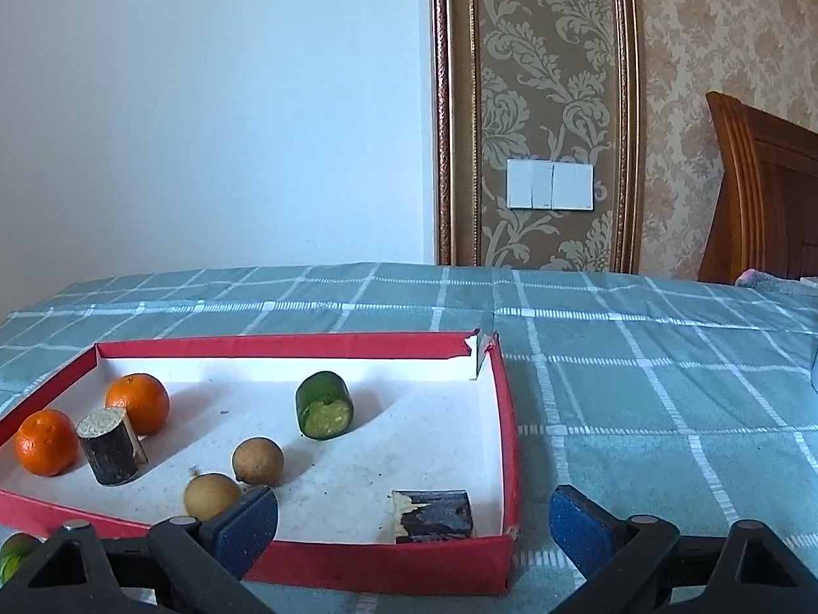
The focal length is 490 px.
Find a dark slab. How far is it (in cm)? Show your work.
Position in the image: (435, 514)
Opposite edges: (394, 517), (471, 511)
Span in pixels = sqrt((471 - 394)**2 + (517 - 511)**2) = 77 px
Actual span ~ 2.9 cm
Depth = focal length * actual span / span in pixels = 490 * 2.9 / 77 = 18.5 cm
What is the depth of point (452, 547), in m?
0.166
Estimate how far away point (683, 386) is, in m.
0.335
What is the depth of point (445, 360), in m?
0.337
